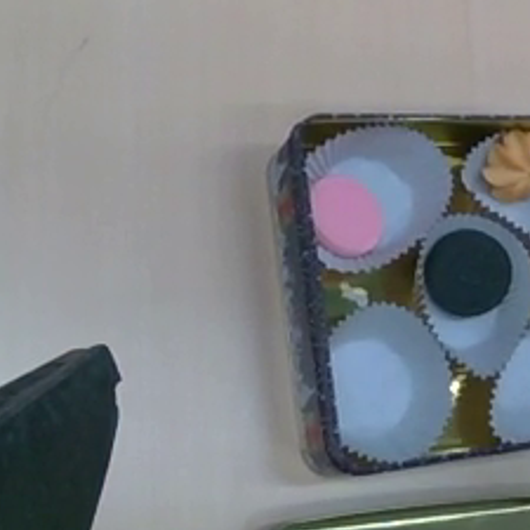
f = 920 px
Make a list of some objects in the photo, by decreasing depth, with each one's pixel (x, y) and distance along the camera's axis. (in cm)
1. white paper cupcake liner: [411, 180]; 48.2 cm
2. black round cookie: [467, 274]; 47.8 cm
3. pink round cookie: [345, 213]; 46.7 cm
4. white paper cupcake liner: [392, 375]; 45.6 cm

